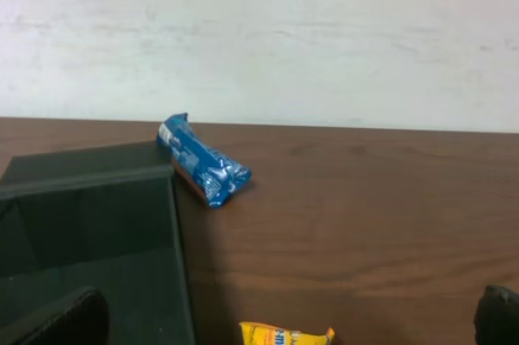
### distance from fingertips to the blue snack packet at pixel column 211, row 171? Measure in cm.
About 34.3 centimetres

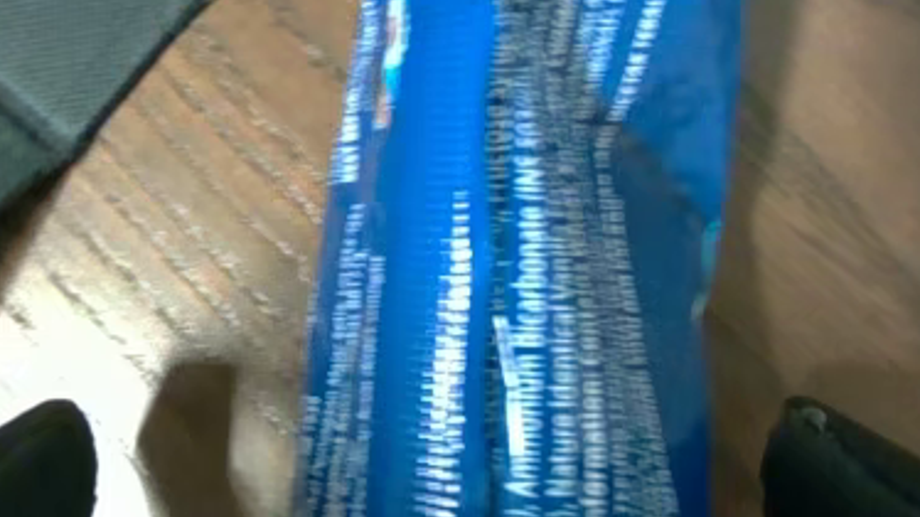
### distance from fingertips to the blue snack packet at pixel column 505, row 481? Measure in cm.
About 3.1 centimetres

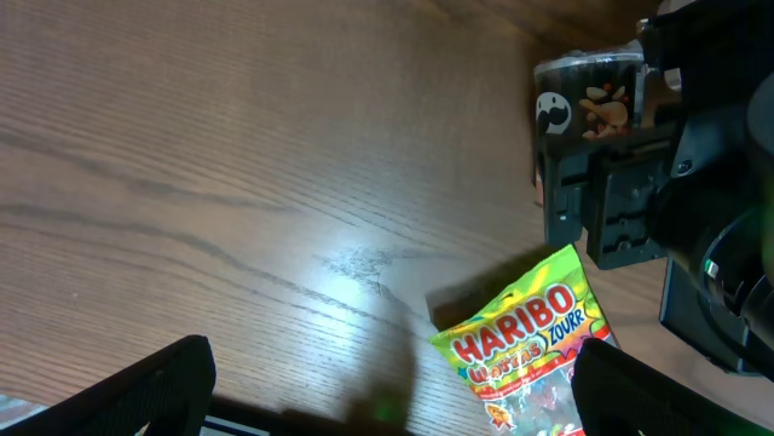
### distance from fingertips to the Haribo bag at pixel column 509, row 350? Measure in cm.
About 26.1 centimetres

